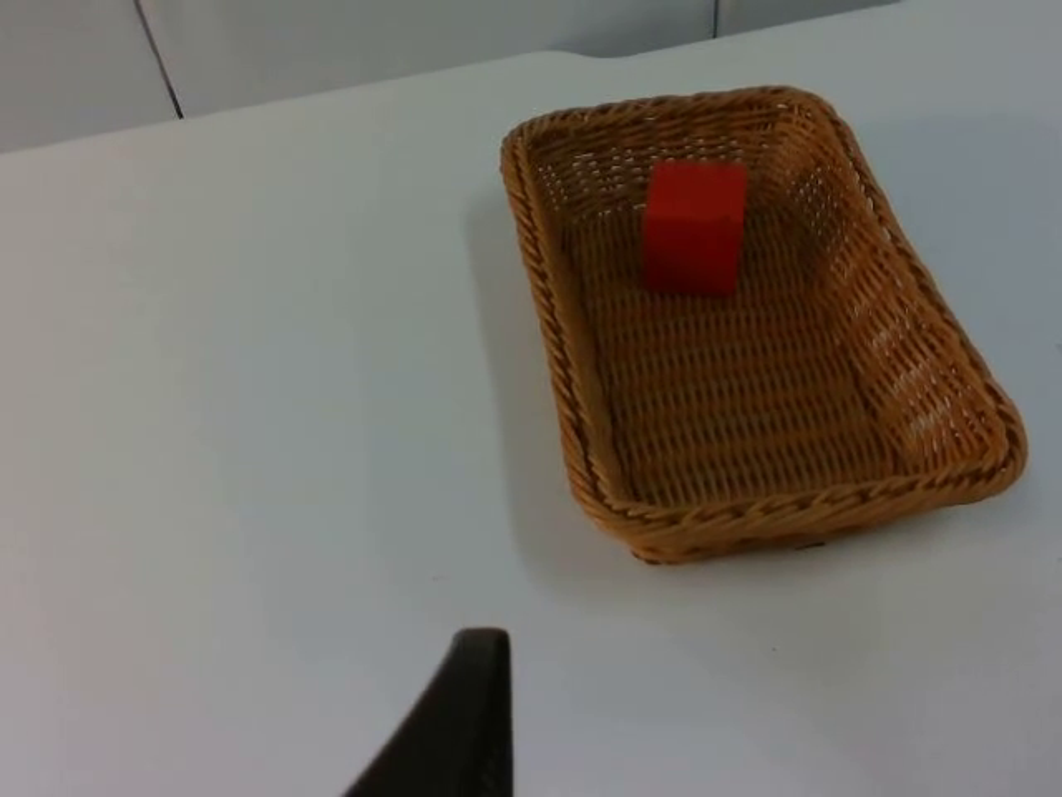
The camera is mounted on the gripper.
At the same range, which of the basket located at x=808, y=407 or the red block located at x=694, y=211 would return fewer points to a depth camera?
the red block
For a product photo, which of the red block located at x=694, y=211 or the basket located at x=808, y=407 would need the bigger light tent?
the basket
